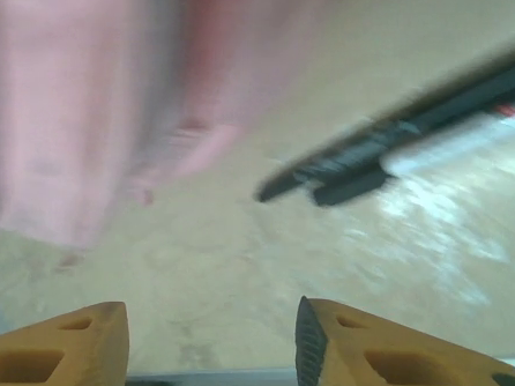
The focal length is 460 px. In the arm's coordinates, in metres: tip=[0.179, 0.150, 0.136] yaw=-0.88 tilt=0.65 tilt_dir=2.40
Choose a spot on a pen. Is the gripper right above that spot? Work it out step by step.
Pen: at (400, 132)
Spot straight below the gripper: (406, 114)
Error right in the picture ≈ -0.001 m
Error up in the picture ≈ -0.008 m
Picture right, in the arm's axes = (cos(yaw), sin(yaw)) = (cos(-0.88), sin(-0.88)) = (0.637, -0.771)
Picture up, in the arm's axes = (-sin(yaw), cos(yaw)) = (0.771, 0.637)
Move = error right × picture right + error up × picture up = -0.001 × (0.637, -0.771) + (-0.008) × (0.771, 0.637) = (-0.007, -0.004) m
New position = tip + move = (0.179, 0.150) + (-0.007, -0.004) = (0.172, 0.146) m
Distance to move = √((-0.007)² + (-0.004)²) = 0.008 m
Lined up (within 0.02 m)? 0.008 < 0.02, so yes
